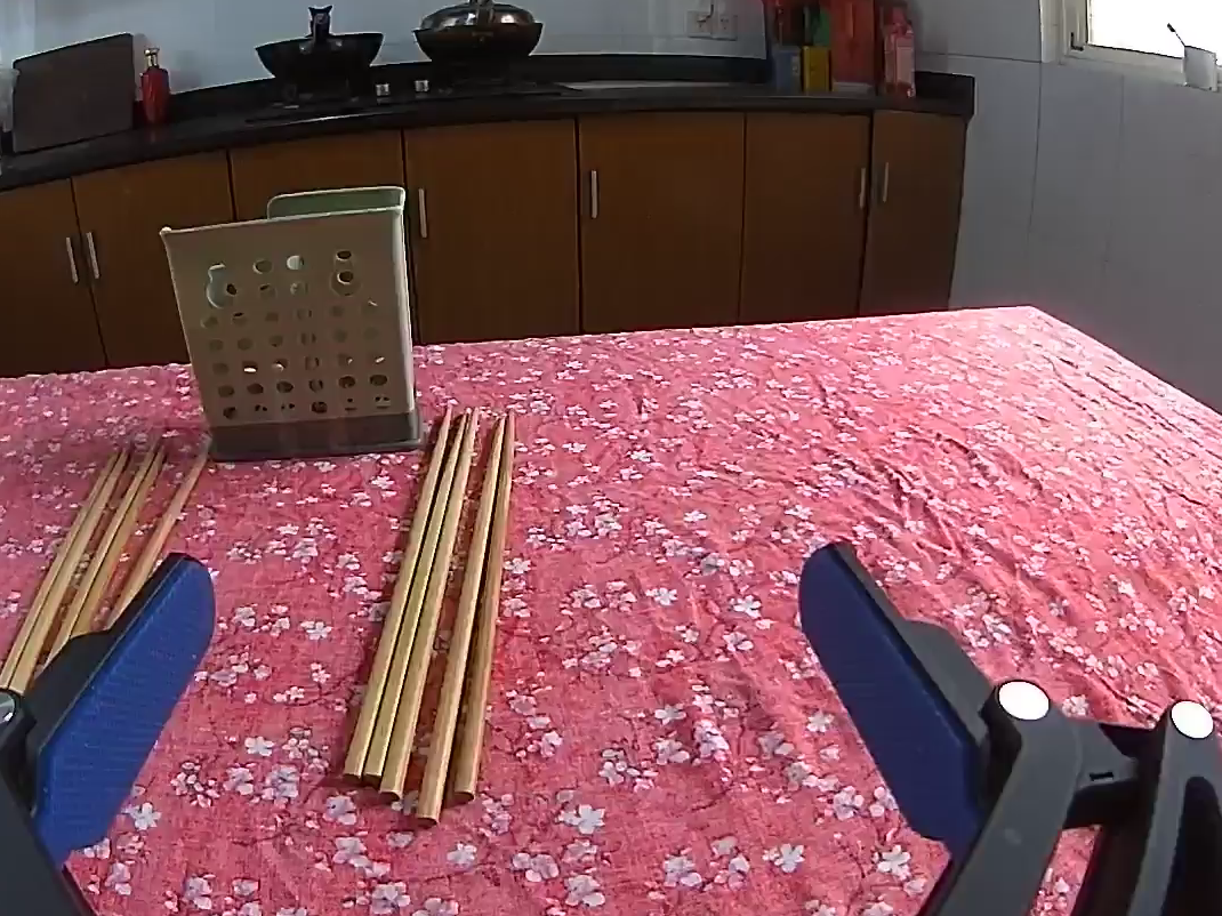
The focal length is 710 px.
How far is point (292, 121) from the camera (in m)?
1.397
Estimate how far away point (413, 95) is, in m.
1.547
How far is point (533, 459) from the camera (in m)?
0.395
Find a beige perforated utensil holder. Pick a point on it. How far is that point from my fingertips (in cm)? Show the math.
Where the fingertips would meet: pixel (514, 548), depth ≈ 12.9 cm
Beige perforated utensil holder: pixel (296, 299), depth ≈ 36.5 cm
Forward = object depth - fingertip depth = 36.5 - 12.9 = 23.6 cm
Right of the fingertips ≈ -11.4 cm
Down from the fingertips ≈ -6.5 cm
Straight-line distance = √(forward² + right² + down²) = √(23.6² + (-11.4)² + (-6.5)²) = 27.0 cm
